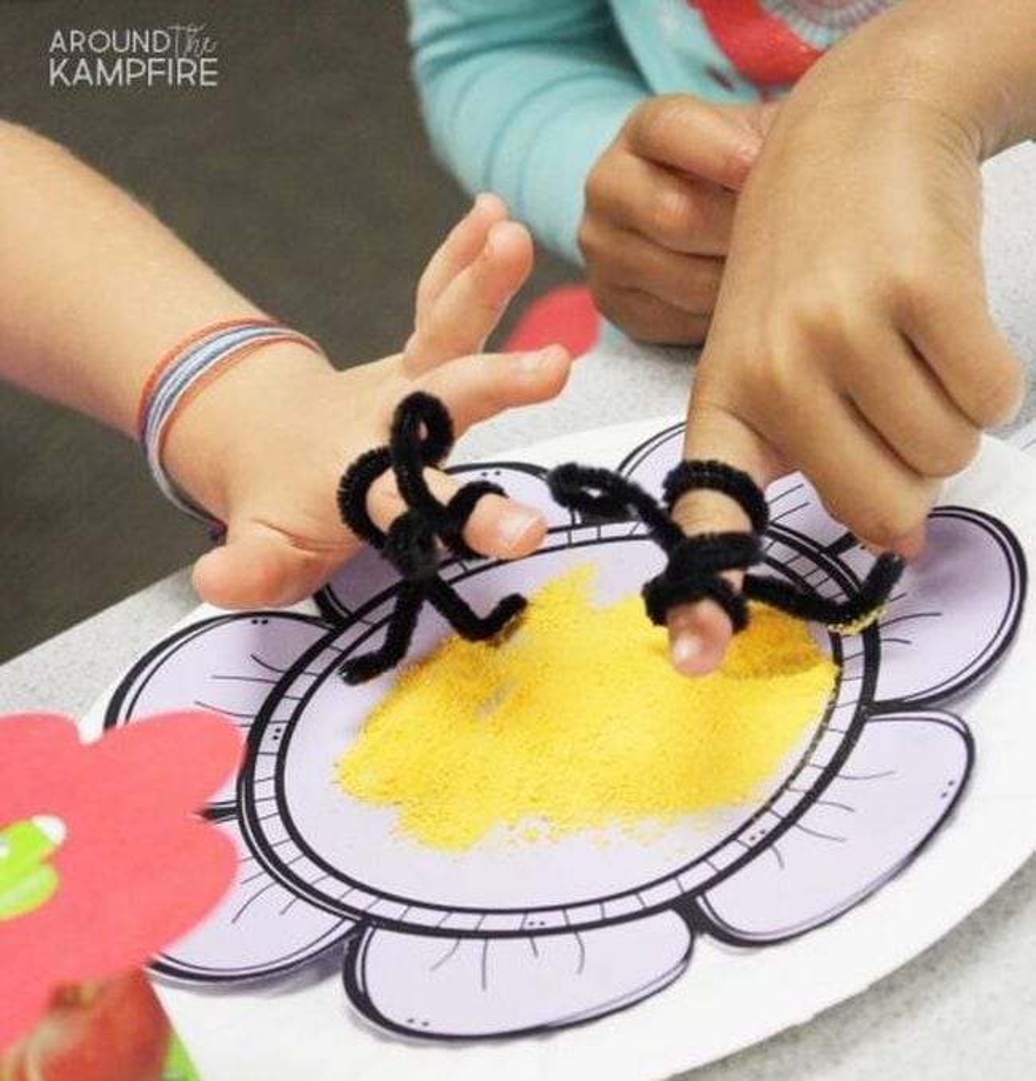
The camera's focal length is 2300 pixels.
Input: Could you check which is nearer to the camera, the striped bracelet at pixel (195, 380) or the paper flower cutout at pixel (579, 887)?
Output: paper flower cutout
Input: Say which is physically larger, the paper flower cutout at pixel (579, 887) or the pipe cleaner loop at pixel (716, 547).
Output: paper flower cutout
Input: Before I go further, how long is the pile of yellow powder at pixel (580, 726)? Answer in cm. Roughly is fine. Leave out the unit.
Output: 10
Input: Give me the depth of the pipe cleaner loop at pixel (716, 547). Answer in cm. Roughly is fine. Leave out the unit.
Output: 42
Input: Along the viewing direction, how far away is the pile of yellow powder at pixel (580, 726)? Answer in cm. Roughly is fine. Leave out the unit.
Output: 44
